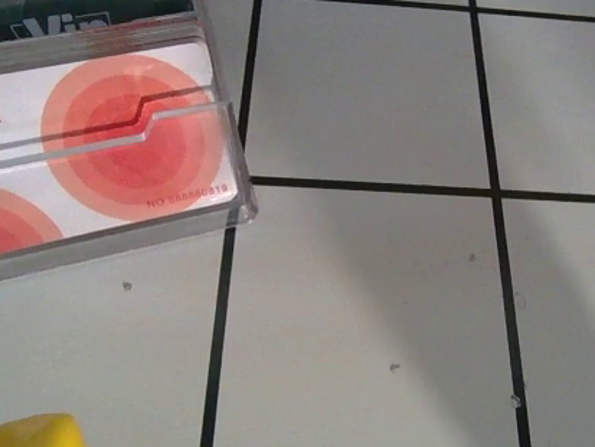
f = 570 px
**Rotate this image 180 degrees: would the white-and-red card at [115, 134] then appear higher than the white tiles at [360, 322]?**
No

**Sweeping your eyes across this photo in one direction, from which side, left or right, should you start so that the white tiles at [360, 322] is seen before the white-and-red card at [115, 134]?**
Right

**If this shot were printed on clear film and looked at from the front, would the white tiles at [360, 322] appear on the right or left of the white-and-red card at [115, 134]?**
Right

